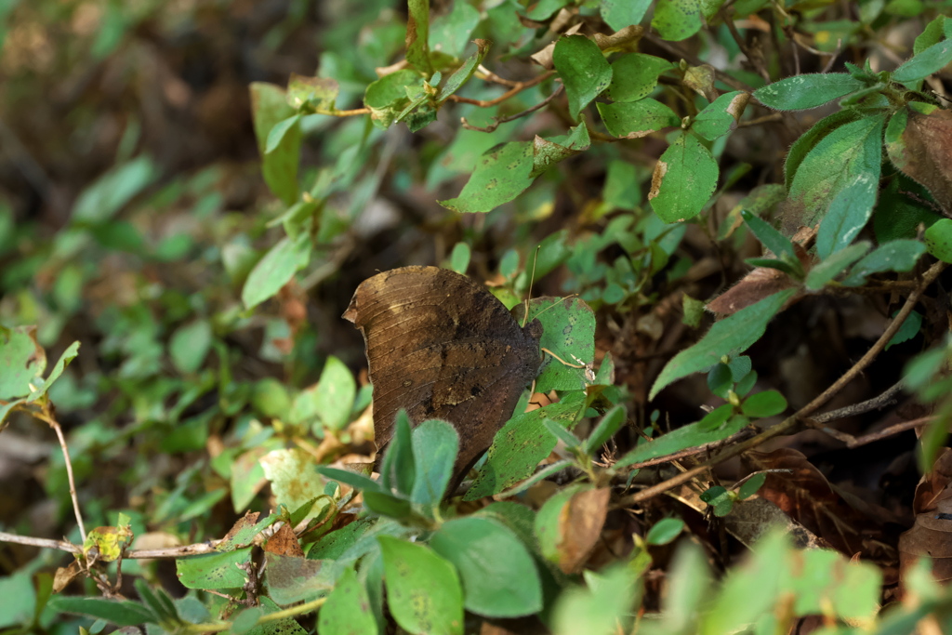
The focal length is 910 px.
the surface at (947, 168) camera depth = 17.6 cm
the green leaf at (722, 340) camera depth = 15.8 cm
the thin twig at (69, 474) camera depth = 21.2 cm
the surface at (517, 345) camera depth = 20.1 cm
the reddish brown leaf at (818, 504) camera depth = 19.8 cm
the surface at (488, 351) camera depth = 20.0 cm
